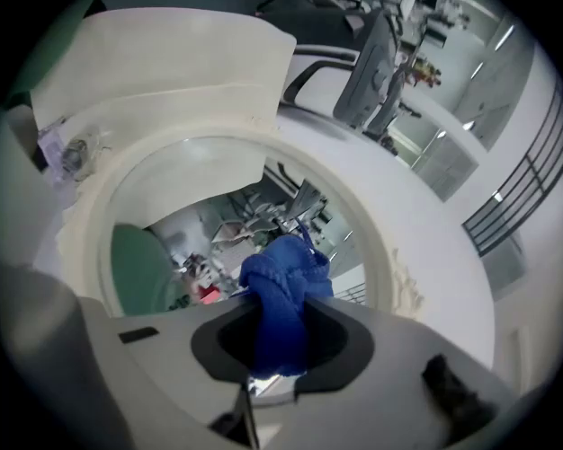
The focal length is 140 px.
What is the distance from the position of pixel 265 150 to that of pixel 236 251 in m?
2.579

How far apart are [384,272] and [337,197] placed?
0.196 metres

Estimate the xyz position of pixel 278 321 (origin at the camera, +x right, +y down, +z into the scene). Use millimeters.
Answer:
(-2, 66, 81)

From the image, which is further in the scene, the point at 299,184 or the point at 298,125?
the point at 299,184

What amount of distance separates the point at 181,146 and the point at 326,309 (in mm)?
478

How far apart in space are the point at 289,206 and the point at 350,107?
816 mm

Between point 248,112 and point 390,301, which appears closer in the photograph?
point 390,301

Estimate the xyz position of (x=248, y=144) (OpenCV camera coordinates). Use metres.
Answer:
(-0.102, -0.251, 0.380)

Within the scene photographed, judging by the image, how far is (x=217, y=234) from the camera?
1.757 meters

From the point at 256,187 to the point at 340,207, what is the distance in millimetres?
1165

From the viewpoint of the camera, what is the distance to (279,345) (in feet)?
0.251

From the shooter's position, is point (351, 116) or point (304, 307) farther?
point (351, 116)

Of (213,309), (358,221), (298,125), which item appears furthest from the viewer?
(298,125)

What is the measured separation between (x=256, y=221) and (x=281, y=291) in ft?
6.666

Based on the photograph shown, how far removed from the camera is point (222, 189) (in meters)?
0.795

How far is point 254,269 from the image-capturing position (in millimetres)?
95

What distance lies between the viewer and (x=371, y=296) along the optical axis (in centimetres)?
17.1

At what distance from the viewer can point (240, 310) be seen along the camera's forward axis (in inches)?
2.88

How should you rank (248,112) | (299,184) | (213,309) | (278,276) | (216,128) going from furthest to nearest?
1. (299,184)
2. (248,112)
3. (216,128)
4. (278,276)
5. (213,309)

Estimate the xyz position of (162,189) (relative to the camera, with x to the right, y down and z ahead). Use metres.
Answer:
(-0.562, -0.170, 0.513)

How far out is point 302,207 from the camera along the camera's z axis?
119.4 centimetres

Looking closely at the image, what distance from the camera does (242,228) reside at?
6.308 ft

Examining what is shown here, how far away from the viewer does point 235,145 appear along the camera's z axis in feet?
1.249
